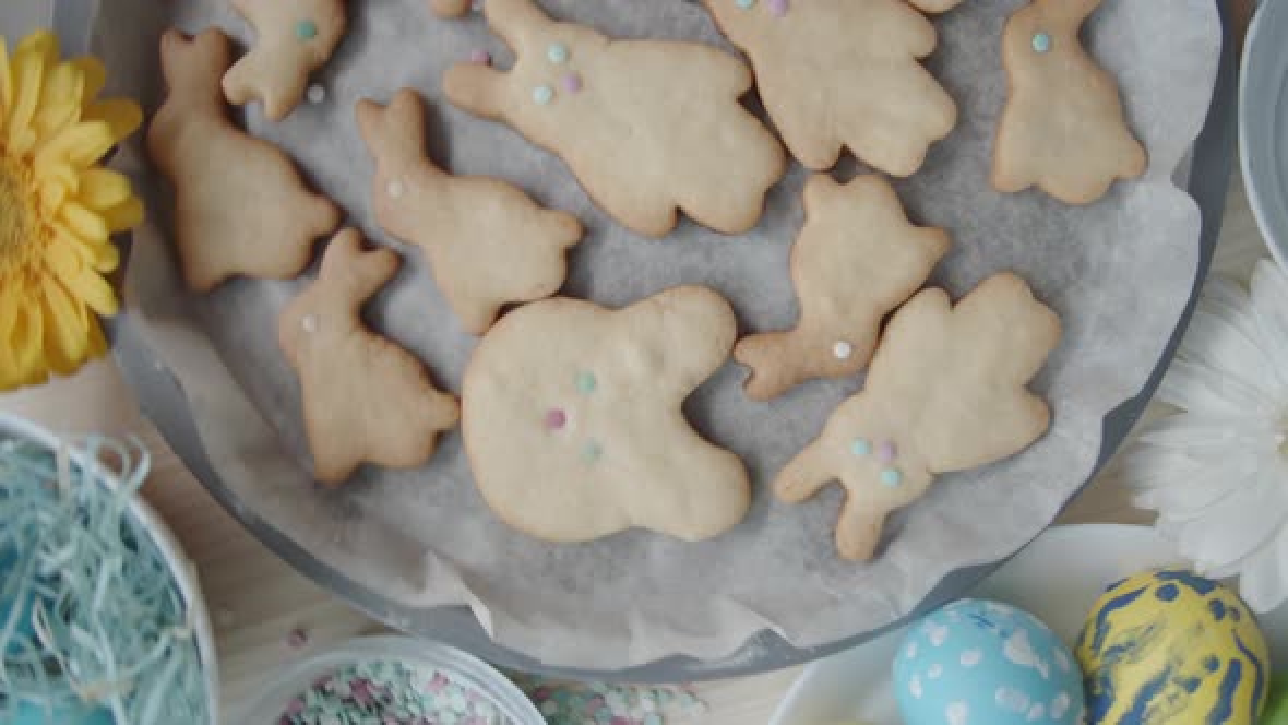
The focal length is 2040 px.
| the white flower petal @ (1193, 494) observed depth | 584mm. |
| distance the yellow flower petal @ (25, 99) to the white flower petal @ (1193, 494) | 339mm. |
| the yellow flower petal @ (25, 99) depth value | 520mm. |
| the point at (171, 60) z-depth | 576mm. |
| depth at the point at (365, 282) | 579mm. |
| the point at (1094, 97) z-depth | 592mm. |
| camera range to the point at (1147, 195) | 599mm. |
